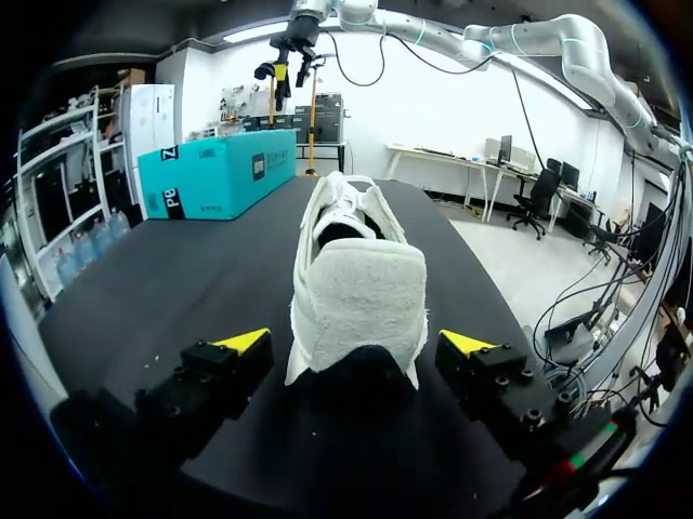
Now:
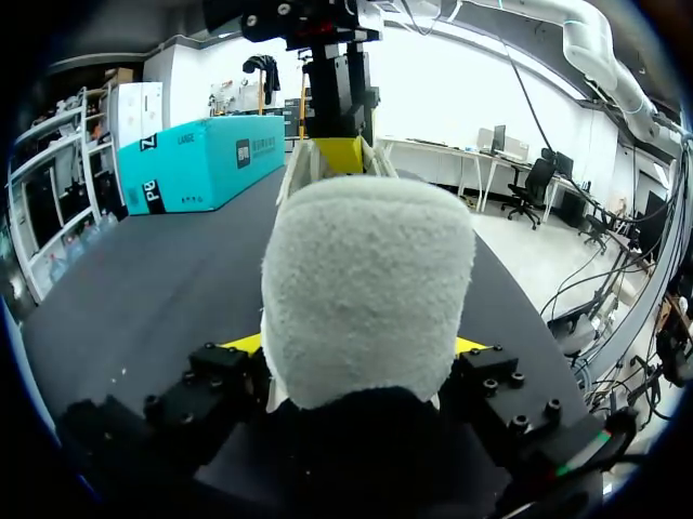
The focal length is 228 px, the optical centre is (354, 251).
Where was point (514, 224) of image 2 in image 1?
[519, 234]
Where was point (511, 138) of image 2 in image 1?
[518, 149]
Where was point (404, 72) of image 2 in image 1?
[413, 82]
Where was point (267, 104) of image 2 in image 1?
[278, 110]
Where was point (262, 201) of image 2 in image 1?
[275, 211]
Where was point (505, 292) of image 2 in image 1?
[486, 301]
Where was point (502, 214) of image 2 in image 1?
[508, 224]
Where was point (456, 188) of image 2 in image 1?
[462, 198]
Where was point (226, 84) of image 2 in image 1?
[238, 89]
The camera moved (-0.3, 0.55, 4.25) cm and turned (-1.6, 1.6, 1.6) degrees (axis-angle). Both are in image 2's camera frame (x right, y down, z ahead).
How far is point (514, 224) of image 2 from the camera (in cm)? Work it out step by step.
In image 1: (519, 234)
Lens distortion: too large to triangulate
Depth ≈ 243.8 cm
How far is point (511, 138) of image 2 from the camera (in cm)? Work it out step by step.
In image 1: (518, 149)
Lens distortion: too large to triangulate
Depth ≈ 267.0 cm
